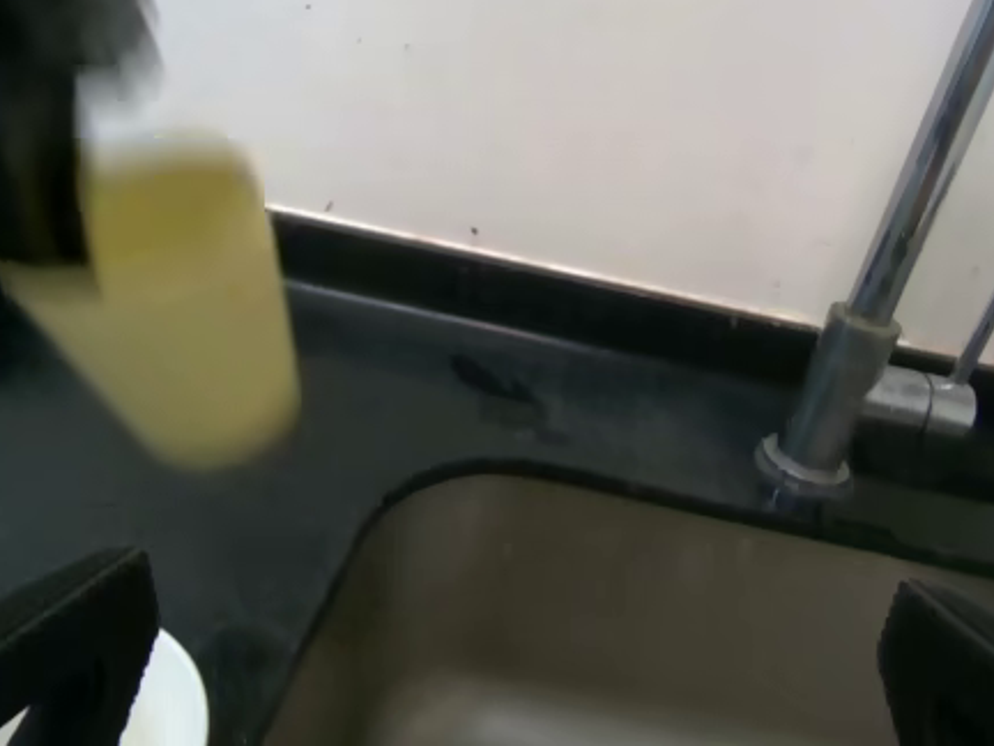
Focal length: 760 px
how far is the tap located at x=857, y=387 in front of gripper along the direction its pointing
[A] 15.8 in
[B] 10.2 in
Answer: B
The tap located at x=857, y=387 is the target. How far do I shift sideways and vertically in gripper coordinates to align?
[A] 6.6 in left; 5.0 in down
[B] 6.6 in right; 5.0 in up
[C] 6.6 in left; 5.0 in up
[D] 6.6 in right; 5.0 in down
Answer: D
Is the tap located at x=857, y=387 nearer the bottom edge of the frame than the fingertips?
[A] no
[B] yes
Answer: A
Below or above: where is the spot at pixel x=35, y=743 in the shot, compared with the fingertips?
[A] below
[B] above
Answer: A
